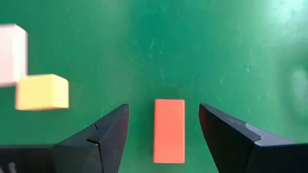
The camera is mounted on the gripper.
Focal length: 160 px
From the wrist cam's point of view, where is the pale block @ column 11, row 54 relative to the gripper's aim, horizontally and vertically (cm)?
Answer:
left 15.2 centimetres, up 3.0 centimetres
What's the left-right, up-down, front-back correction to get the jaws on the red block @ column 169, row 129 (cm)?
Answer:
right 0.5 centimetres, down 3.8 centimetres, forward 2.9 centimetres
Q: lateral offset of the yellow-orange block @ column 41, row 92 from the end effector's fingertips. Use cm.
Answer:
left 10.8 centimetres
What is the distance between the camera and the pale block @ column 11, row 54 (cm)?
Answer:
roughly 15.4 centimetres
